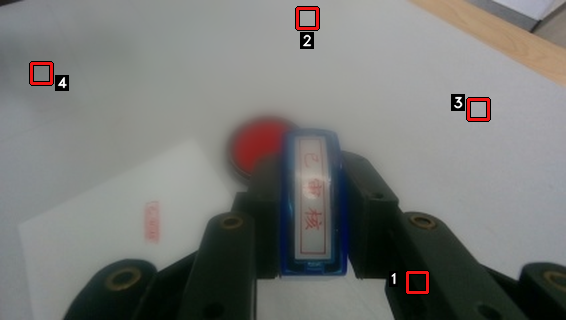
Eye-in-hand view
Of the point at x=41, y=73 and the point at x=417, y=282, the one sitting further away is the point at x=41, y=73.
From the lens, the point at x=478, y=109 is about 0.277 meters away.
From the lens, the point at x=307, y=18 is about 0.365 meters away.
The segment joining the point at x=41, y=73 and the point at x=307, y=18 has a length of 0.313 meters.
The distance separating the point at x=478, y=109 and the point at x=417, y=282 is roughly 0.282 meters.
